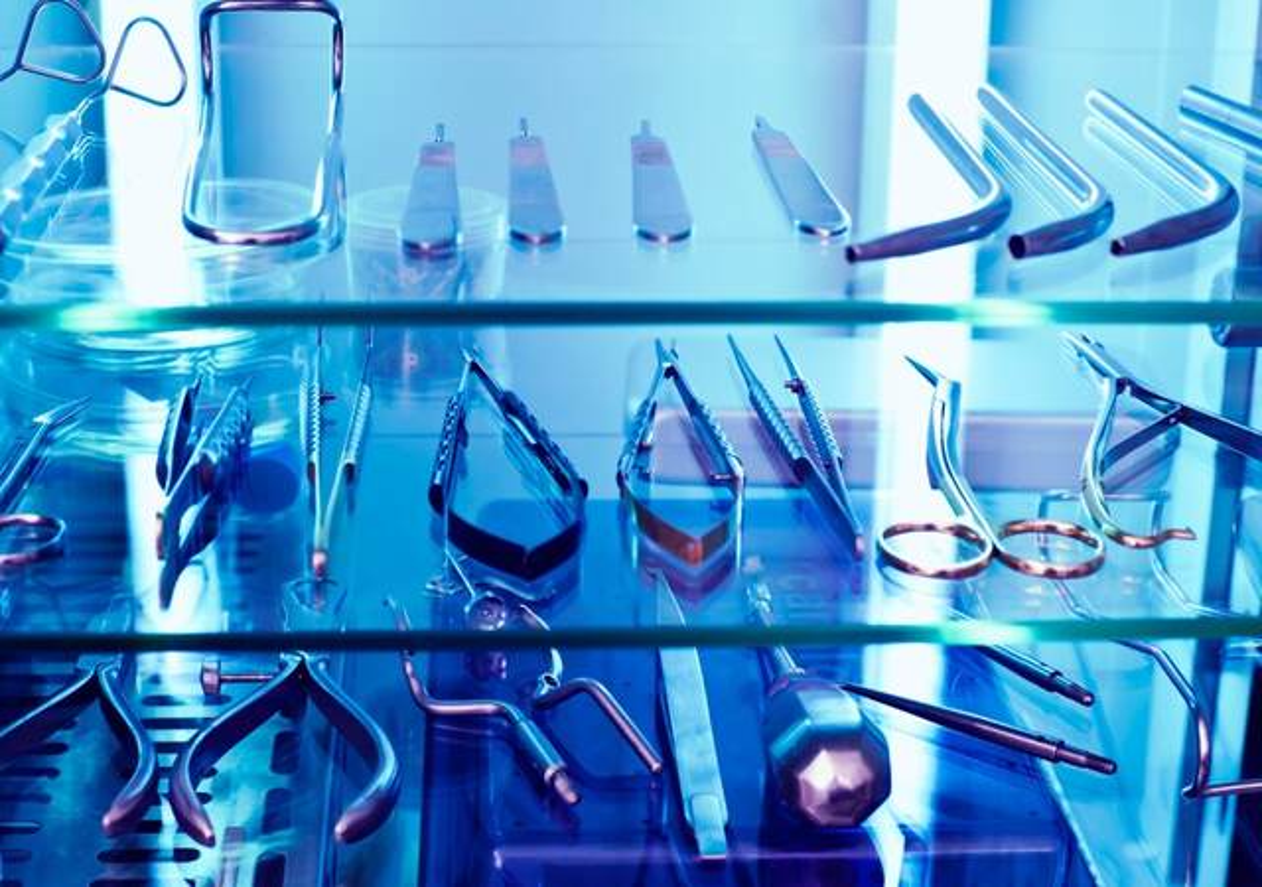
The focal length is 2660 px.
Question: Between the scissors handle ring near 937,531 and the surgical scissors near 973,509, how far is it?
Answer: 15 mm.

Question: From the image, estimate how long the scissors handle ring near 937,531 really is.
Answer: 31 mm.

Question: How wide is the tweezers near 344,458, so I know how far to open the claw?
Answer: 16 mm.

